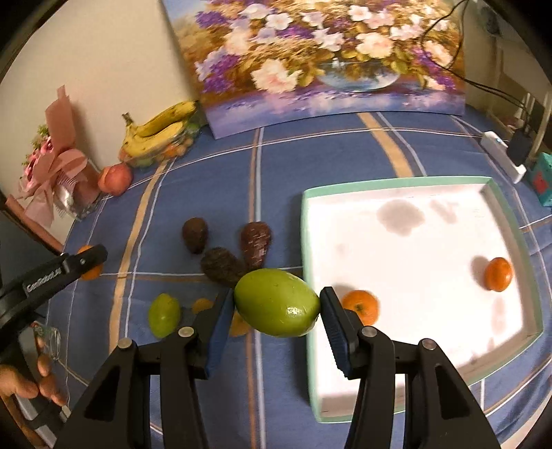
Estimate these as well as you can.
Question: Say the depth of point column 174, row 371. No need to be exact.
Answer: Around 5 cm.

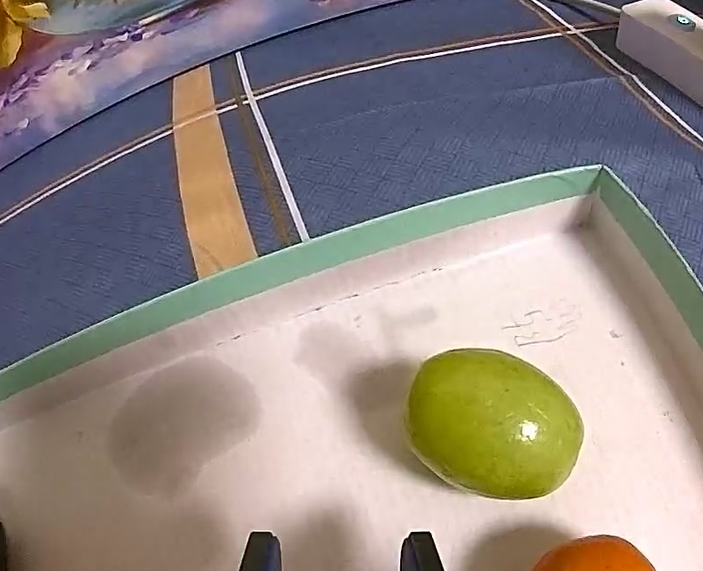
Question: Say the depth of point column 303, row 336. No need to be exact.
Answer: Around 19 cm.

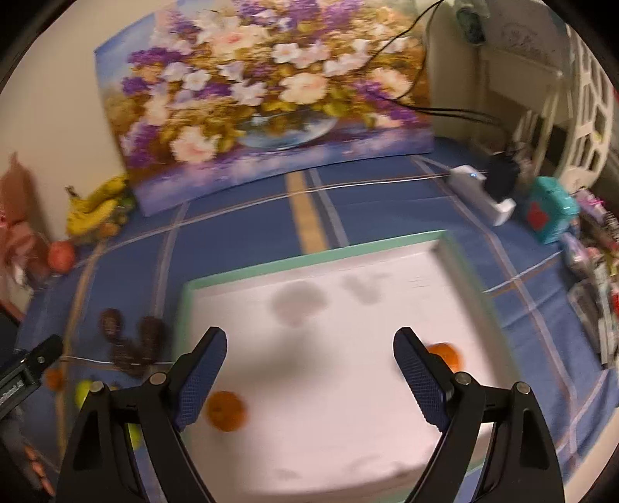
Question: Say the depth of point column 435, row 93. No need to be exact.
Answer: Around 37 cm.

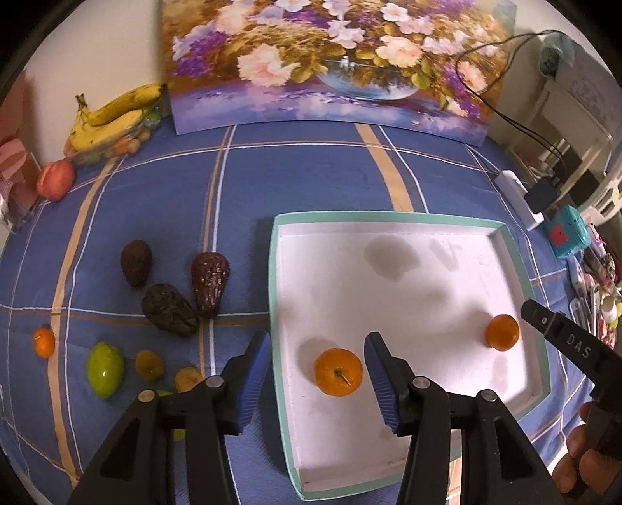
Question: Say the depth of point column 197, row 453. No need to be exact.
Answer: Around 4 cm.

